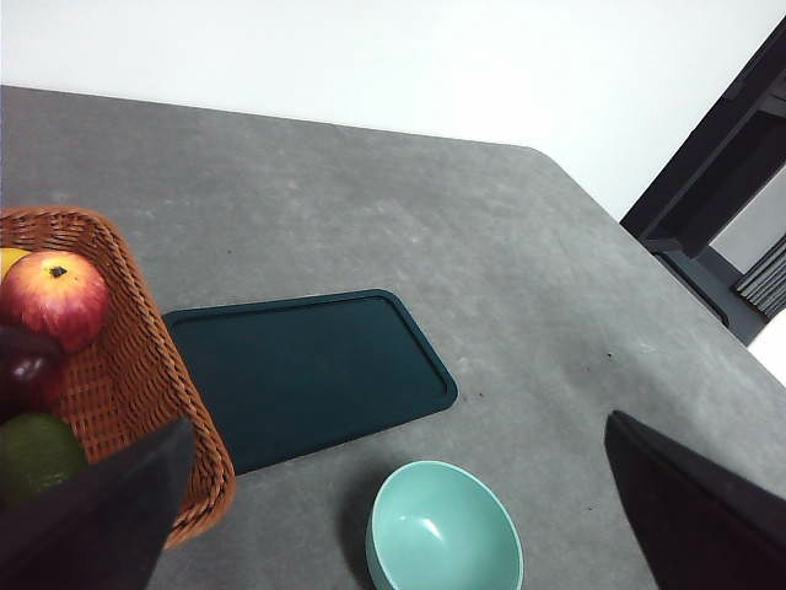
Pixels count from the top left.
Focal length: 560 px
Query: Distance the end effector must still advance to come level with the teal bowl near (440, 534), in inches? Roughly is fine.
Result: I'd say 10 inches.
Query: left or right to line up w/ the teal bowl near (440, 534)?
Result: That's right.
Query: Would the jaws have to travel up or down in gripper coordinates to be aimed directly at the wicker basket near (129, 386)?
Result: Move the gripper down.
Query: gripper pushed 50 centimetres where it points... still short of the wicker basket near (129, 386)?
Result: No.
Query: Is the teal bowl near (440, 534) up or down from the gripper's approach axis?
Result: Move the gripper down.
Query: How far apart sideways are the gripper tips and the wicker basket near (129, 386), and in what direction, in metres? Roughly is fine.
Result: Estimate: 0.20 metres to the left.
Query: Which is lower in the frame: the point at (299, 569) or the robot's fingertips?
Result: The point at (299, 569) is lower in the frame.
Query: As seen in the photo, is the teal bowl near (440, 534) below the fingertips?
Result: Yes.
